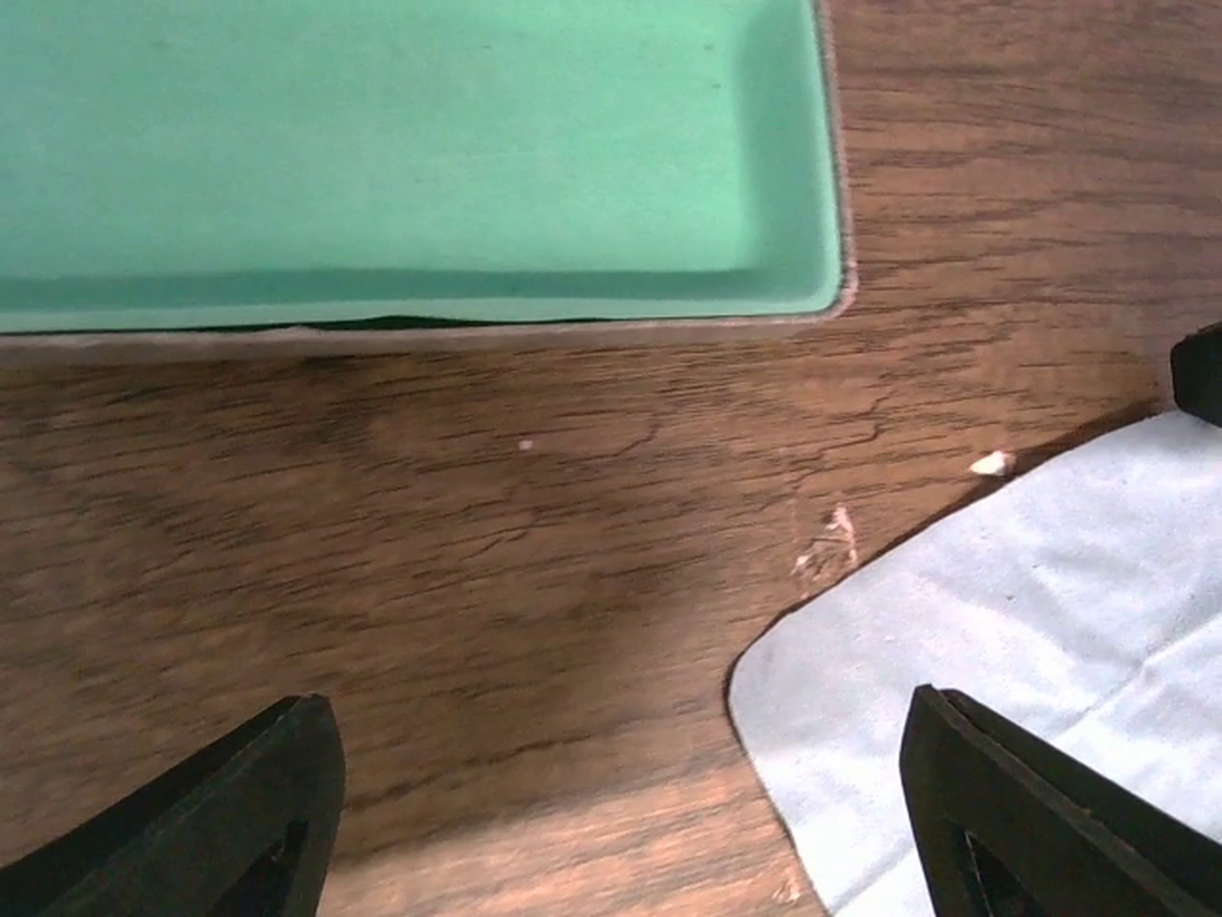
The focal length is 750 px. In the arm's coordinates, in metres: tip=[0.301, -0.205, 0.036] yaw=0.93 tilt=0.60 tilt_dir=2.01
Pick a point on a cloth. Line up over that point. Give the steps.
Cloth: pixel (1012, 650)
Going straight down, the gripper lands at: (571, 693)
Gap right in the image ≈ 0.090 m
Gap up in the image ≈ 0.001 m
Image right, in the arm's axes = (cos(yaw), sin(yaw)) = (cos(0.93), sin(0.93)) = (0.598, 0.802)
Image up, in the arm's axes = (-sin(yaw), cos(yaw)) = (-0.802, 0.598)
Move = gap right · image right + gap up · image up = 0.090 · (0.598, 0.802) + 0.001 · (-0.802, 0.598) = (0.053, 0.073) m
Target = tip + move = (0.301, -0.205) + (0.053, 0.073) = (0.354, -0.132) m
Distance to move = √(0.053² + 0.073²) = 0.090 m
Lined up already (within 0.02 m)? 0.090 ≥ 0.02, so no
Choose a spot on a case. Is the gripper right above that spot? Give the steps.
Case: pixel (382, 153)
Going straight down, the gripper lands at: (571, 693)
Gap right in the image ≈ -0.030 m
Gap up in the image ≈ 0.086 m
Image right, in the arm's axes = (cos(yaw), sin(yaw)) = (cos(0.93), sin(0.93)) = (0.598, 0.802)
Image up, in the arm's axes = (-sin(yaw), cos(yaw)) = (-0.802, 0.598)
Move = gap right · image right + gap up · image up = -0.030 · (0.598, 0.802) + 0.086 · (-0.802, 0.598) = (-0.087, 0.027) m
Target = tip + move = (0.301, -0.205) + (-0.087, 0.027) = (0.214, -0.178) m
Distance to move = √((-0.087)² + 0.027²) = 0.091 m
Lined up (within 0.02 m)? 0.091 ≥ 0.02, so no
